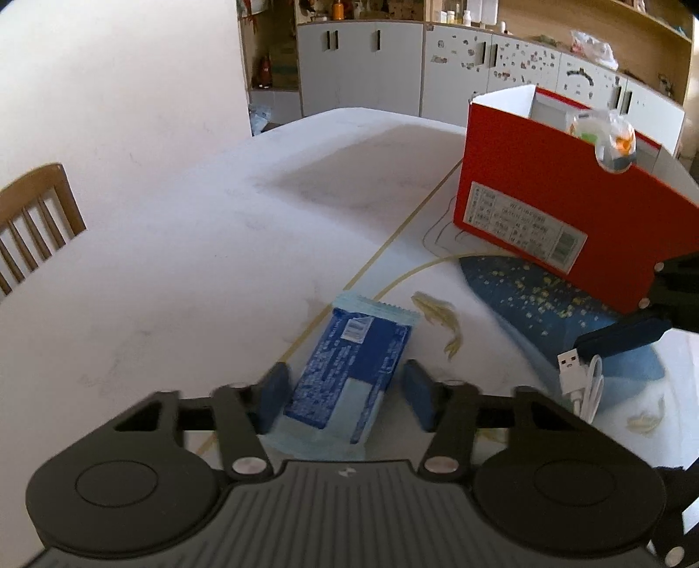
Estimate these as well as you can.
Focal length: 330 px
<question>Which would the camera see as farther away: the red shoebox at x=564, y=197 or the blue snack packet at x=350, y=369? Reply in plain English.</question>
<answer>Probably the red shoebox.</answer>
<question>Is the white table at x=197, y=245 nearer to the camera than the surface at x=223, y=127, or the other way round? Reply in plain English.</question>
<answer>The white table at x=197, y=245 is closer.</answer>
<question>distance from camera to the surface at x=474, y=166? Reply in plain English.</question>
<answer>It's 20.9 centimeters away.</answer>
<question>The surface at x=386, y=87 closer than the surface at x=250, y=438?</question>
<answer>No</answer>
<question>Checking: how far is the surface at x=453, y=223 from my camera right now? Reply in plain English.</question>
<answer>Roughly 25.3 centimeters from the viewpoint.</answer>
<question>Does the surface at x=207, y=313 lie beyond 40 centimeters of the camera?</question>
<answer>No</answer>
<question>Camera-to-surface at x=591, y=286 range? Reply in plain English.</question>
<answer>It's 19.4 centimeters away.</answer>
